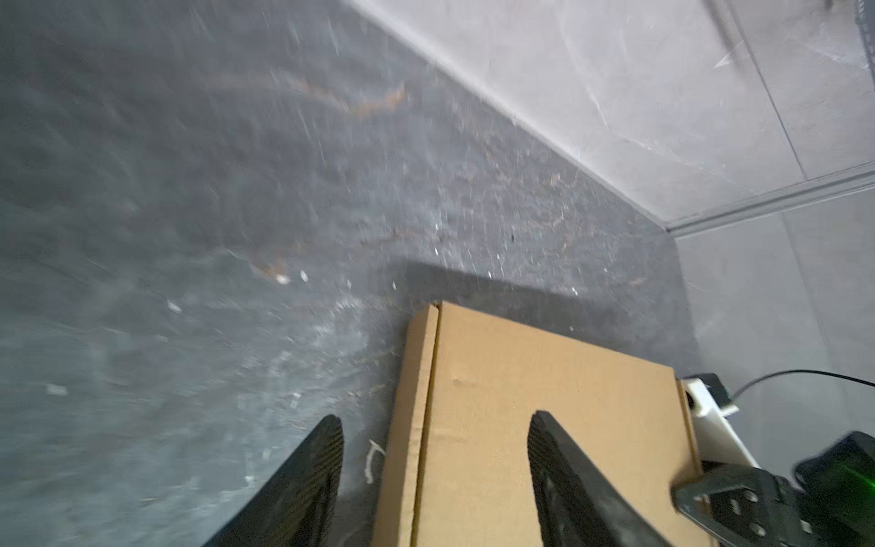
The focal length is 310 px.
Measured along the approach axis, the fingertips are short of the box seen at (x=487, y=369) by 10.4 cm.
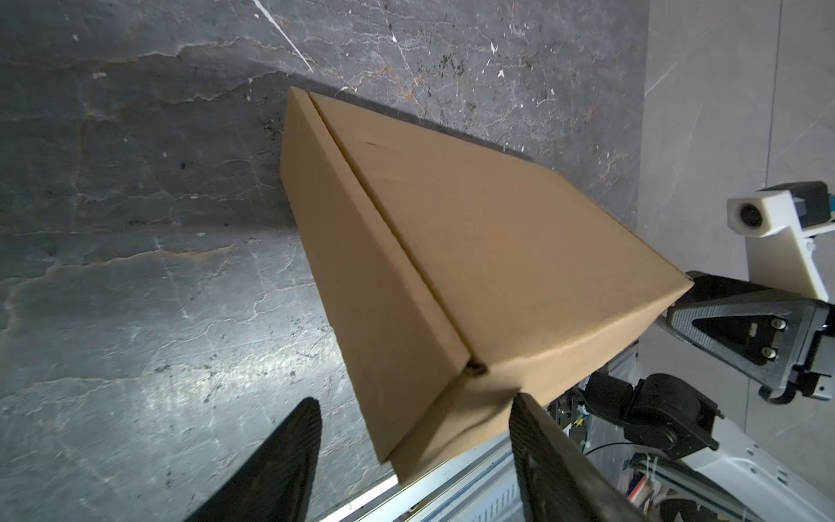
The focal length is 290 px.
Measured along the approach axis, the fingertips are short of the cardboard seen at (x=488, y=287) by 1.4 cm.
